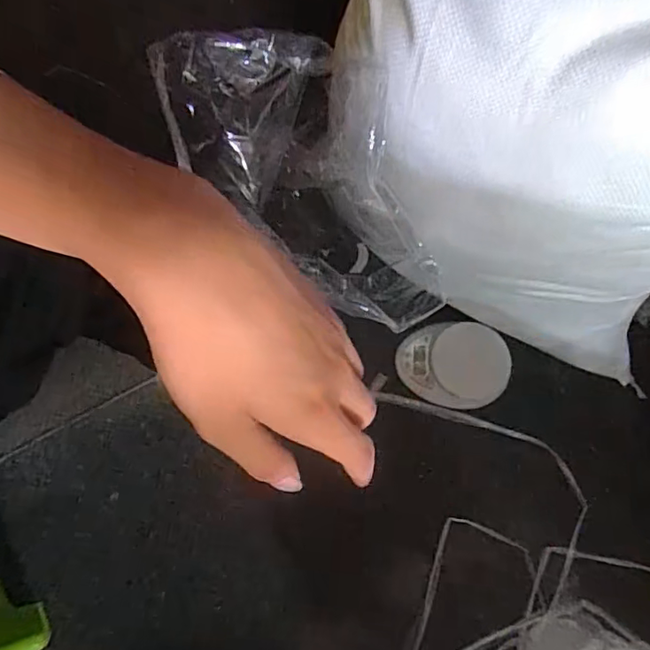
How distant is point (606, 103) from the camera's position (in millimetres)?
415

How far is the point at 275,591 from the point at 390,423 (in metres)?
0.267

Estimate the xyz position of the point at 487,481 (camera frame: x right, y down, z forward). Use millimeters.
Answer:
(215, 207, 725)

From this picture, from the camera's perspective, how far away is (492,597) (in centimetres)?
69.2

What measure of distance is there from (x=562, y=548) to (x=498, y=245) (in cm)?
39.8

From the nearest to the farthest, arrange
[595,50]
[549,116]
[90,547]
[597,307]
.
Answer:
[595,50] < [549,116] < [597,307] < [90,547]

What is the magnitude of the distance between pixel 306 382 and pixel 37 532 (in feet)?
2.127

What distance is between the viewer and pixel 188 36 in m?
0.473

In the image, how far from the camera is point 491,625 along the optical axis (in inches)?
26.83

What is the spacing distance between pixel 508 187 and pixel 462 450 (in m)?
0.386

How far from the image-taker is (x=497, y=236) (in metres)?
0.545

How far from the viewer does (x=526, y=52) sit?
1.327ft

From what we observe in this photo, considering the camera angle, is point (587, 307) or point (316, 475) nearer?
point (587, 307)

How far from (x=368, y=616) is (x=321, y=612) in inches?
2.44

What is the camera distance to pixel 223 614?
0.714m

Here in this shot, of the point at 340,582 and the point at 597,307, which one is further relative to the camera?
the point at 340,582

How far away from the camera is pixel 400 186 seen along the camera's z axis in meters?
0.513

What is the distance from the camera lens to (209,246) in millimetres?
195

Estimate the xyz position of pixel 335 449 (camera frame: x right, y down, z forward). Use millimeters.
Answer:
(5, 59, 260)

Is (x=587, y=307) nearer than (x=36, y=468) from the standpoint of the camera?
Yes

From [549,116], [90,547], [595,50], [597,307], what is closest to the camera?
[595,50]

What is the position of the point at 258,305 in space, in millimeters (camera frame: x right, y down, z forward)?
(-25, -8, 207)
